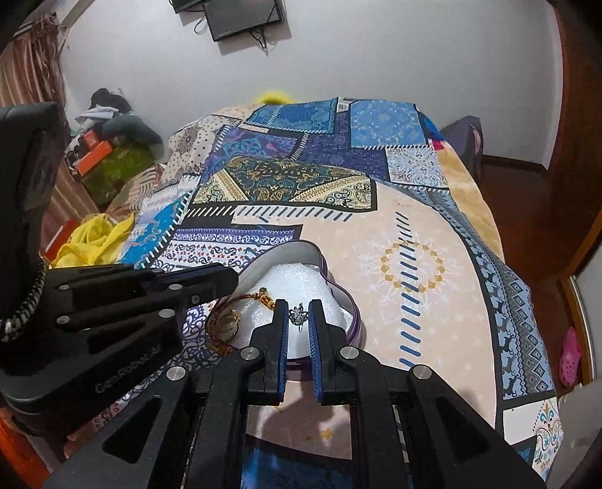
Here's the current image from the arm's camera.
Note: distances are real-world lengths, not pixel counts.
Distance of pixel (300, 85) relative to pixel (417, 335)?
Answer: 137.2 cm
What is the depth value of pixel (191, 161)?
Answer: 48.6 cm
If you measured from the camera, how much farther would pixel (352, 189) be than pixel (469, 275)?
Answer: 11.4 cm
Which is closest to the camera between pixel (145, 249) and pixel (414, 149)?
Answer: Pixel (145, 249)
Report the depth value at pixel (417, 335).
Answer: 13.2 cm
